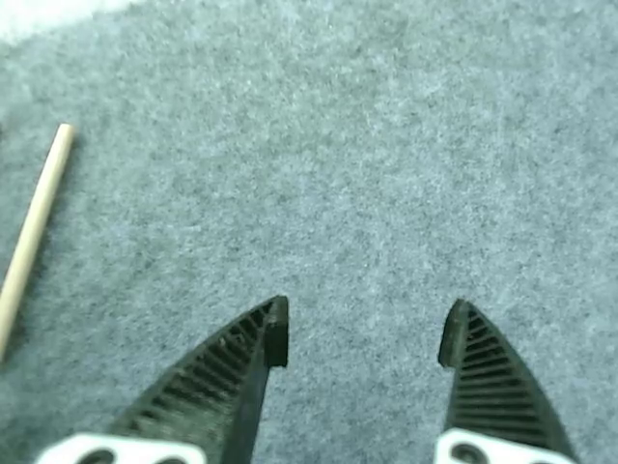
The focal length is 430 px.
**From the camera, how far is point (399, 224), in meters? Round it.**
0.16 m

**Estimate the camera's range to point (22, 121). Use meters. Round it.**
0.14 m

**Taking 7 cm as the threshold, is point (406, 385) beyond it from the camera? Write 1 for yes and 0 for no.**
1

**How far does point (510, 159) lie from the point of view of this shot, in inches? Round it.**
7 in

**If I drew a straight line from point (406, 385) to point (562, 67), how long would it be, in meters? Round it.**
0.15 m

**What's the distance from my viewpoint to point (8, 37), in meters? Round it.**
0.15 m

